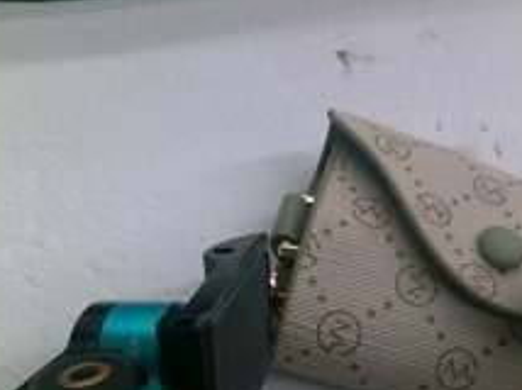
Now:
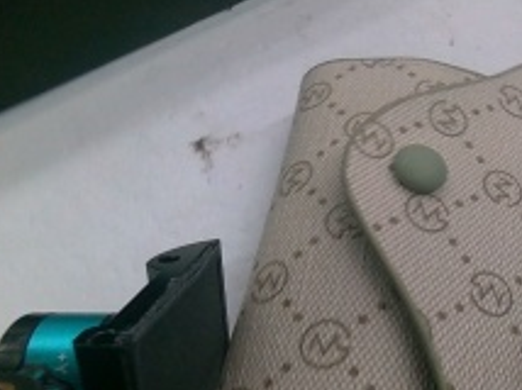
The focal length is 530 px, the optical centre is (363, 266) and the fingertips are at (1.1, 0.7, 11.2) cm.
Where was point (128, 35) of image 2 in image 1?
out of view
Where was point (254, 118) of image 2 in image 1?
[384, 49]
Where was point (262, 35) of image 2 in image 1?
out of view
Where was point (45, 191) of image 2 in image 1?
[221, 50]
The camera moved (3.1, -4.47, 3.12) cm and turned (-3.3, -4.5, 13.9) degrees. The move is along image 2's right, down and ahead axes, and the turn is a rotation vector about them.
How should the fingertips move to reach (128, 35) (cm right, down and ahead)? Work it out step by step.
Match in image 1: out of view, so can't triangulate
Depth by eye ~ 14.5 cm
Right of the camera = (x - centre x) * depth / focal length = (128 - 363) * 14.5 / 530 = -6.4 cm
Down from the camera = (y - centre y) * depth / focal length = (35 - 266) * 14.5 / 530 = -6.3 cm
Offset = (right, down, depth) - fingertips = (-6.4, -6.3, 14.5) - (1.1, 0.7, 11.2) = (-7.5, -7.0, 3.3) cm
Between the fingers? no
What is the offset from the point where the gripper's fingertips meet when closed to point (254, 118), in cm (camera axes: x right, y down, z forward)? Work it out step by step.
Match in image 1: (384, 49)
Lens distortion: small
Without the rotation = (384, 49) rotated by (3.3, 4.5, -13.9) degrees = (368, 8)
Shift in x = 368 - 254 = 114 px
Pixels from centre = 368 - 363 = 5 px
Depth = (focal length * move right - pixels from centre * move ahead) / shift = (530 * 3.1 - 5 * 3.12) / 114 = (1643 - 15.6) / 114 = 1627.4 / 114 = 14.3 cm
Right of the camera = (x - centre x) * depth / focal length = (254 - 363) * 14.3 / 530 = -2.9 cm
Down from the camera = (y - centre y) * depth / focal length = (118 - 266) * 14.3 / 530 = -4.0 cm
Offset = (right, down, depth) - fingertips = (-2.9, -4.0, 14.3) - (1.1, 0.7, 11.2) = (-4.0, -4.7, 3.1) cm
Between the fingers? no
